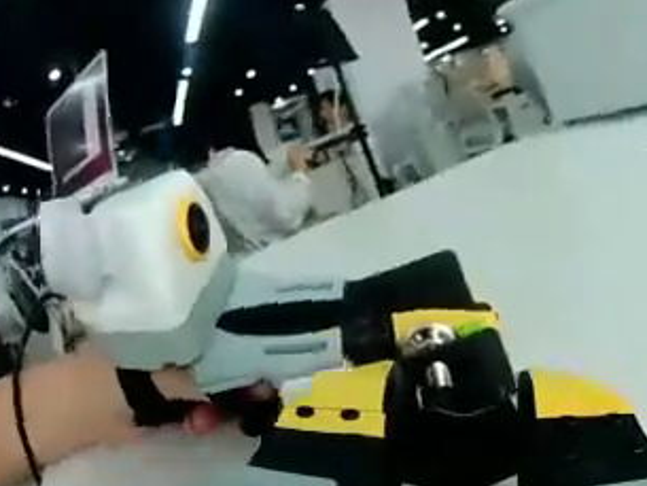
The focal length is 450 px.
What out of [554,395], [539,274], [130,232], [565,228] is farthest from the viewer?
[565,228]

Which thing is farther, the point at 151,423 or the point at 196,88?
the point at 196,88

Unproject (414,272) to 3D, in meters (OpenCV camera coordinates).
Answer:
(0.040, 0.013, 0.198)

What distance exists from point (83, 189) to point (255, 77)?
14.834ft

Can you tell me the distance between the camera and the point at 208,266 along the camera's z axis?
0.647 feet

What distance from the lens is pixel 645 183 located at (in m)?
0.302

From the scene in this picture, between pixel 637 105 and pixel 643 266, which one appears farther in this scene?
pixel 637 105

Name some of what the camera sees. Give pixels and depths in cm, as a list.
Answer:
- monitor [85,124]: 77.8 cm
- knob [450,404]: 10.0 cm

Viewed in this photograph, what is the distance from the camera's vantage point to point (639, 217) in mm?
251

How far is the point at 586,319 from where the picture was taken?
0.181 m

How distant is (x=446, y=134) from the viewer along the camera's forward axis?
362.0 cm

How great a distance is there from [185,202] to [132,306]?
0.160ft

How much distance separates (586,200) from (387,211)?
0.335m

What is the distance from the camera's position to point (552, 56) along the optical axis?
2.360 feet

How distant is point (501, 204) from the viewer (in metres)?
0.432

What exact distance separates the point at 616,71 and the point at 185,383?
0.791m

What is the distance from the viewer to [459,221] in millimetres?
435

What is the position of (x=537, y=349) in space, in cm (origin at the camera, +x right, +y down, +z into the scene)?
(9.1, 5.1, 18.0)
